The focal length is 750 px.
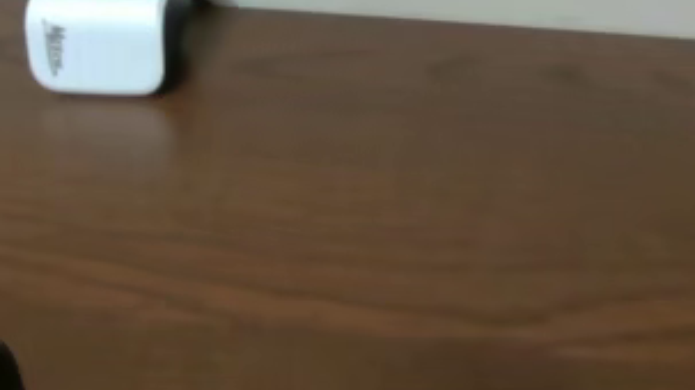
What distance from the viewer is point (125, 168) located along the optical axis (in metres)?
0.42

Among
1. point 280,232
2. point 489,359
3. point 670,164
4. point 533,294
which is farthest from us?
point 670,164

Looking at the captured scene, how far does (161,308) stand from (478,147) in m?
0.21

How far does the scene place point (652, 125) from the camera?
1.541ft

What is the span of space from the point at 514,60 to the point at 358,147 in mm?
167

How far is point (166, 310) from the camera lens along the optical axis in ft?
1.11

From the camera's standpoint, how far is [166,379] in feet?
1.01

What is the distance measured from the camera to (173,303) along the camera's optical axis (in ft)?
1.12

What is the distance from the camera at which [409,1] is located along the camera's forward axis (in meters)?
0.58

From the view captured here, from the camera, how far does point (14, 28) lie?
56.8cm

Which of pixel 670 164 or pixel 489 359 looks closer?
pixel 489 359

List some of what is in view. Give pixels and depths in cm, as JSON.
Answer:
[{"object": "scanner", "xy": [106, 5], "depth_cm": 44.7}]

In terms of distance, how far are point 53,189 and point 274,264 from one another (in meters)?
0.14

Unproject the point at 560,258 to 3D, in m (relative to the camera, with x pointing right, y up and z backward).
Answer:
(0.106, -0.030, -0.368)

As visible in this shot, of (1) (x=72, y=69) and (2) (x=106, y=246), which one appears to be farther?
(1) (x=72, y=69)

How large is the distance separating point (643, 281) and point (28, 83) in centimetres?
39.9

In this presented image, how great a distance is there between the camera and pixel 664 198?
1.335 feet

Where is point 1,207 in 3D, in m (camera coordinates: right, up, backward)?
(-0.180, -0.006, -0.396)
